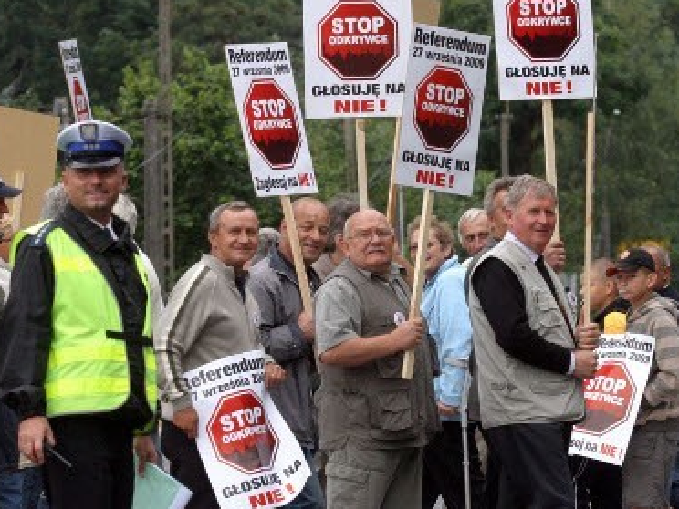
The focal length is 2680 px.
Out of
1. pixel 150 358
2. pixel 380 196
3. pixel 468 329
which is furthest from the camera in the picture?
pixel 380 196

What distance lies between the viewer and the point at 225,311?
11325 millimetres

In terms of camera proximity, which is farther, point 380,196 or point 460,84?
point 380,196

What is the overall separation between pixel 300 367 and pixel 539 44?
6.41 feet

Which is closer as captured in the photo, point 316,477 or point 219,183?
point 316,477

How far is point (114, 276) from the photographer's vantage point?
9.01 metres

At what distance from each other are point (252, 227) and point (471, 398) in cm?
124

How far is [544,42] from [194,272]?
101 inches

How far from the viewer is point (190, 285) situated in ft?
37.0

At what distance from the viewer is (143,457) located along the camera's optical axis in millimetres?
9607

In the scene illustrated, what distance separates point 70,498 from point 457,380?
17.1 feet

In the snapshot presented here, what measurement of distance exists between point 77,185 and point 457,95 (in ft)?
12.4

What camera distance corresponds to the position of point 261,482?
1122 centimetres

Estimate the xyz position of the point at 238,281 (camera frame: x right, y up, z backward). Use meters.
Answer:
(-0.43, -0.12, -11.51)

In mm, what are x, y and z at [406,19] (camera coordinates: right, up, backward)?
(323, 1140, -12972)

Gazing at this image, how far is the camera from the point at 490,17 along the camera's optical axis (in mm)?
76678

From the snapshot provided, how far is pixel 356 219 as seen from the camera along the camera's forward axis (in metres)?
11.0

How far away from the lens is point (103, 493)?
352 inches

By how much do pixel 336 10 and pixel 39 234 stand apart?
14.0ft

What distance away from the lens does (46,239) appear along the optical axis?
8936 millimetres

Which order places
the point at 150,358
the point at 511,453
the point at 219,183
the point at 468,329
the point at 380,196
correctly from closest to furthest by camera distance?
the point at 150,358, the point at 511,453, the point at 468,329, the point at 219,183, the point at 380,196

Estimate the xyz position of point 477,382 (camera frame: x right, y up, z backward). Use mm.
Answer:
(578, -537, -11221)

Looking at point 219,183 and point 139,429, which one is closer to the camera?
point 139,429
